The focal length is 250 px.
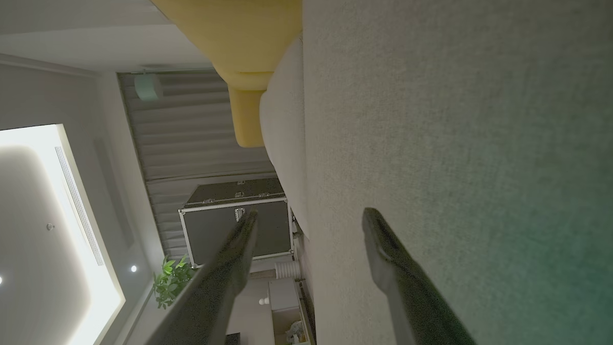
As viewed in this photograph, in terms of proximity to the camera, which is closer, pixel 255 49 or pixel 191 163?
pixel 255 49

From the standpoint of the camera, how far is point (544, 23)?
7.3cm

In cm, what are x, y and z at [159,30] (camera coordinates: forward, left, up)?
(169.5, 94.7, 91.4)

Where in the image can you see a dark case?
[232,219]

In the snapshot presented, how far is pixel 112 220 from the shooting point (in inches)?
124.70

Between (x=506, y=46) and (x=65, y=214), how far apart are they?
3574 mm

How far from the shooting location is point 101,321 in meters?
2.580

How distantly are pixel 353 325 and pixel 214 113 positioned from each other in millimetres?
3710

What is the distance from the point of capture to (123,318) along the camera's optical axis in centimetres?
294.4

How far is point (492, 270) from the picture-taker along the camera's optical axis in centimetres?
9.2

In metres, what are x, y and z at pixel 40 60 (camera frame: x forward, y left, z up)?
(2.192, 2.327, 0.984)

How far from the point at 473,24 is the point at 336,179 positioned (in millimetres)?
157

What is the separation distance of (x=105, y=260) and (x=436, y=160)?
3.757 meters

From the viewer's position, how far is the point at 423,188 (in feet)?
0.408

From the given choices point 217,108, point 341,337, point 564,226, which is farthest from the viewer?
point 217,108

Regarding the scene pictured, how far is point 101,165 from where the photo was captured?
3.135 m

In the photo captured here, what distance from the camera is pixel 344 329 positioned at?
9.67 inches

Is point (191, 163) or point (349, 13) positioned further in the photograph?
point (191, 163)
